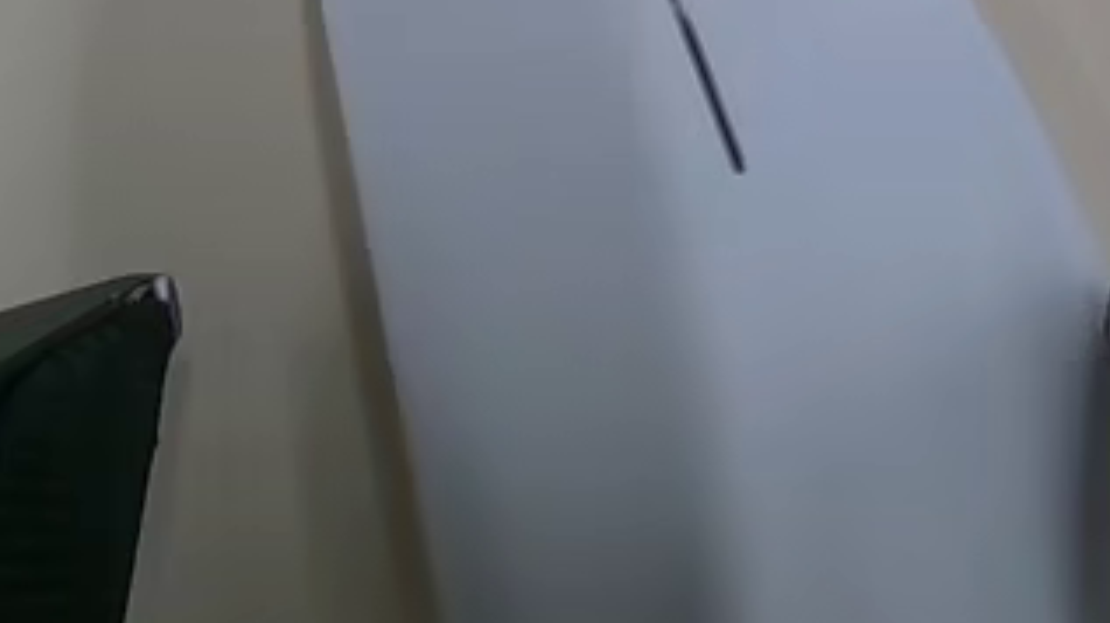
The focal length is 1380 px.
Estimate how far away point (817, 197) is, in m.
0.104
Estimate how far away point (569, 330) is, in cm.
9.0
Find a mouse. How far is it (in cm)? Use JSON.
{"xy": [747, 407], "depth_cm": 8.5}
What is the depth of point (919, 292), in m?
0.095
